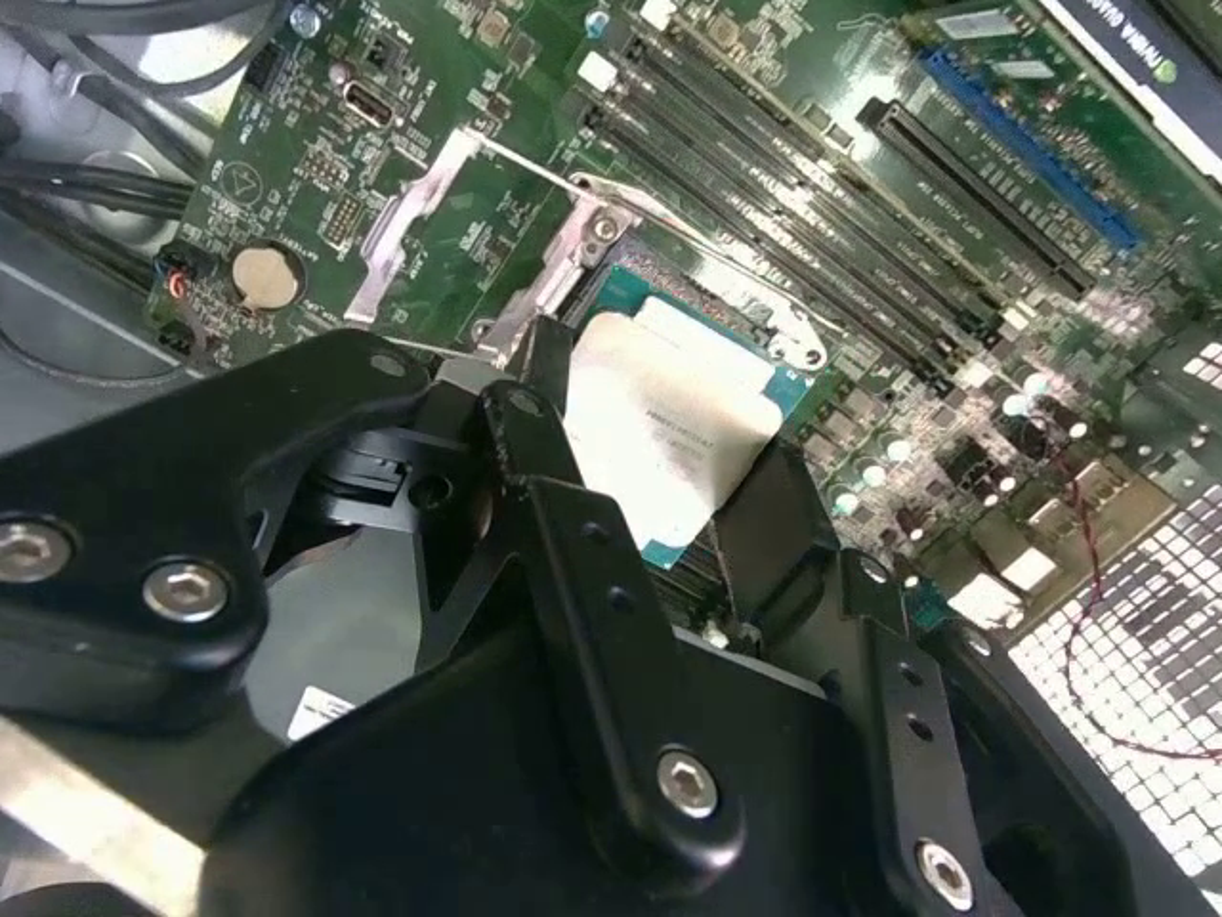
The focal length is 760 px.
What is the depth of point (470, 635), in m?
0.094
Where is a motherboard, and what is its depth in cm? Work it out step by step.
Location: (909, 199)
Opposite edges: (251, 70), (1160, 342)
Apparent span = sqrt((1160 - 251)^2 + (342 - 70)^2) = 949 px
Real span ≈ 30.3 cm
Depth = focal length * real span / apparent span = 760 * 30.3 / 949 = 24.3 cm
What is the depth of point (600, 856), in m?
0.060
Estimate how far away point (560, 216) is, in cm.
23.6
